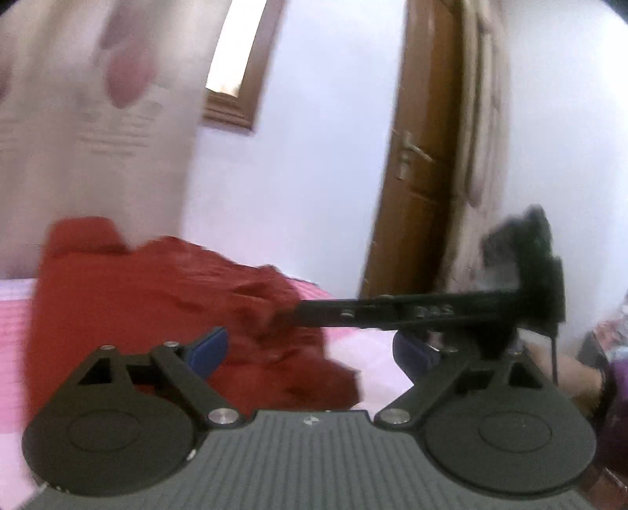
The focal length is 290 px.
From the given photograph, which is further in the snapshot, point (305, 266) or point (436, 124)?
point (436, 124)

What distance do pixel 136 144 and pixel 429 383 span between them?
0.518m

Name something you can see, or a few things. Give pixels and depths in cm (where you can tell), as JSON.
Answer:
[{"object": "large red garment", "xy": [156, 297]}, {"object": "brown wooden door", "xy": [420, 165], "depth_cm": 97.6}, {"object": "pink bed", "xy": [15, 314]}]

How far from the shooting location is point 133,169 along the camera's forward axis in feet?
1.356

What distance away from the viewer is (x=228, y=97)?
0.498 meters

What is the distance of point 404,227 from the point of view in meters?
1.040

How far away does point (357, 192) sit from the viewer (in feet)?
2.749

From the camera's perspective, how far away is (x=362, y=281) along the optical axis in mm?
990

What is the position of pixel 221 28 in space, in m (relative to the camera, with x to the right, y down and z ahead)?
(-0.178, -0.455, 0.410)

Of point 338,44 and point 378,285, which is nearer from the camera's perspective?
point 338,44

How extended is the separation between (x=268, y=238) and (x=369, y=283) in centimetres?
46.7

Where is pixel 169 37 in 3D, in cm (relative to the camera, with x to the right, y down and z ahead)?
(-24.7, -38.7, 34.4)

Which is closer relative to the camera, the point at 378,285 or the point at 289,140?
the point at 289,140

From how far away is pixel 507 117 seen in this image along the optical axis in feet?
3.109

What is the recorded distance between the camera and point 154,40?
32.6 centimetres

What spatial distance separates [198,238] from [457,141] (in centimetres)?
106.0

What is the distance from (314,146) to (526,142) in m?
0.969

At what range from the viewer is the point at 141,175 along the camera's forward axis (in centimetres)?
42.9
